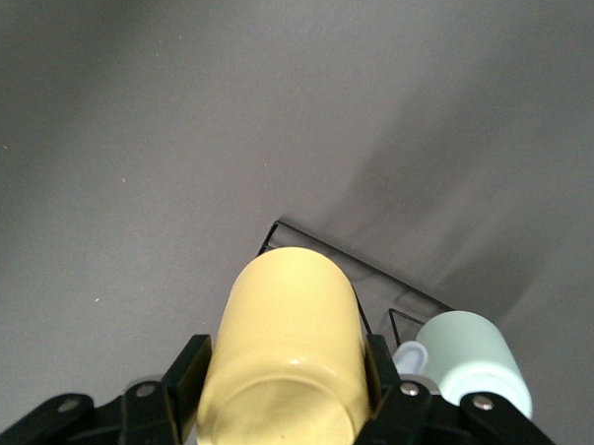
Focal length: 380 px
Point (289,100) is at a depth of 35.1 cm.
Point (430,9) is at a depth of 33.6 cm.
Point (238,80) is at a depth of 34.8 cm.
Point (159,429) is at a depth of 9.0 cm.
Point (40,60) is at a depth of 34.6 cm.
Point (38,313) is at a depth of 39.1 cm.
